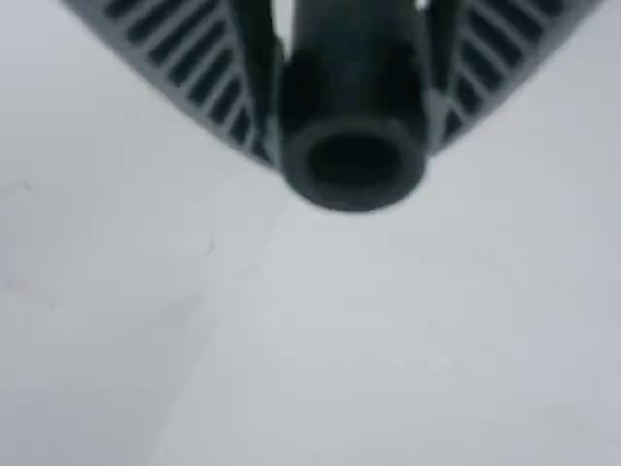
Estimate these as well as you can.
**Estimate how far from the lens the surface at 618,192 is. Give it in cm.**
15.9 centimeters

